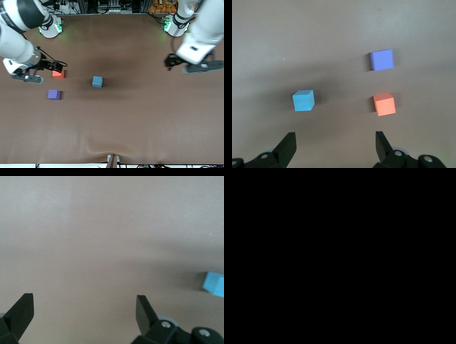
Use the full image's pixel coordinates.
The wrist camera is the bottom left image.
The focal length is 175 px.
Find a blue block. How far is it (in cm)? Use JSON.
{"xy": [220, 284], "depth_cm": 55.5}
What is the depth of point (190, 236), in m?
0.590
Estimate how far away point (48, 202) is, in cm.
60.5
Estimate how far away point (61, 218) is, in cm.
61.0
